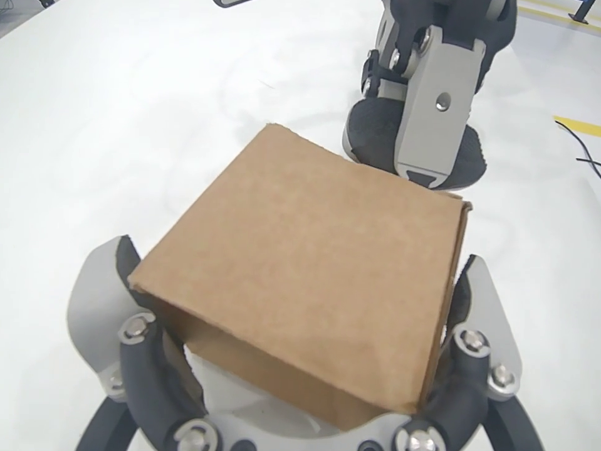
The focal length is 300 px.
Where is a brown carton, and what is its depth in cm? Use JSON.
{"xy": [308, 273], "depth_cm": 8.3}
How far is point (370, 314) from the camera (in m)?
0.079
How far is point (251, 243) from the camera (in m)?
0.087
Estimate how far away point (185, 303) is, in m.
0.075
